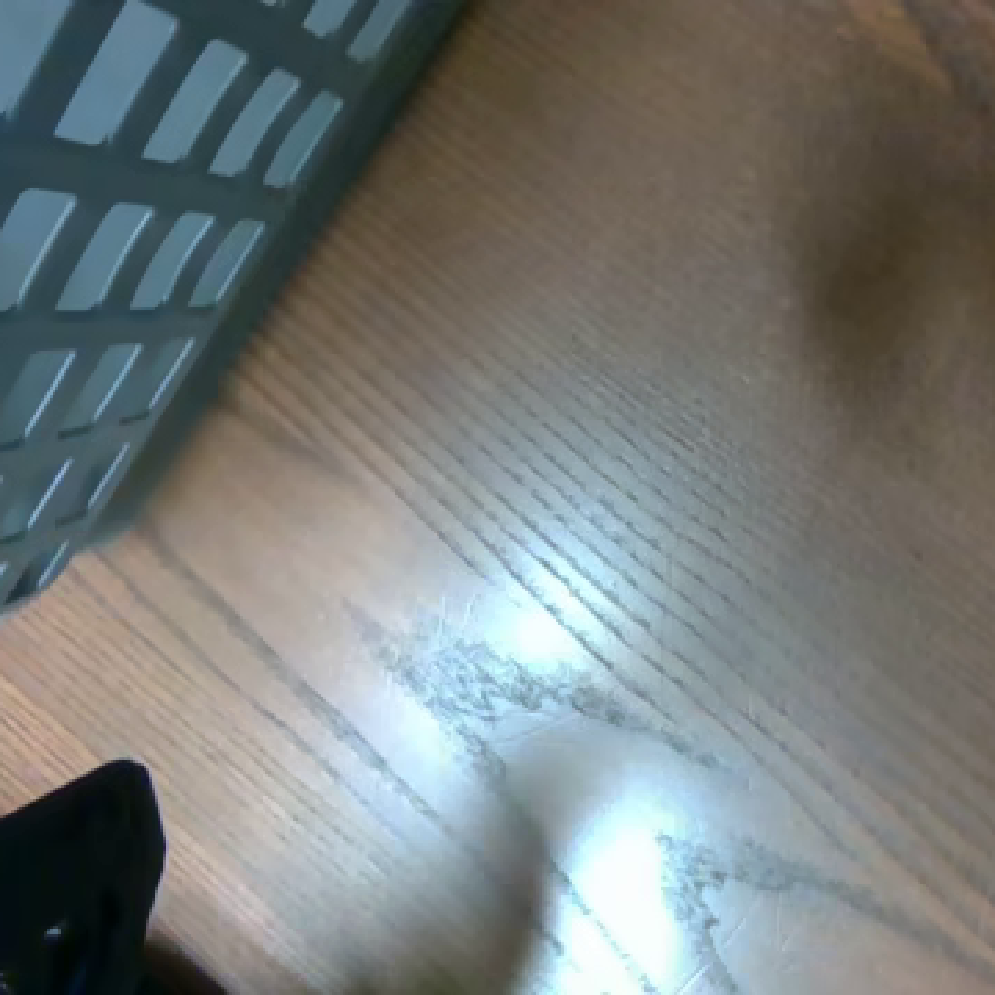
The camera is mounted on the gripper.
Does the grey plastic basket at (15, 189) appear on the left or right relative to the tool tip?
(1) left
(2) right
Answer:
1
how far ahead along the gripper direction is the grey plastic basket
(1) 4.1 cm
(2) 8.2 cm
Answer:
2
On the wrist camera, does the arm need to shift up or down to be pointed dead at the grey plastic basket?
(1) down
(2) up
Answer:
2
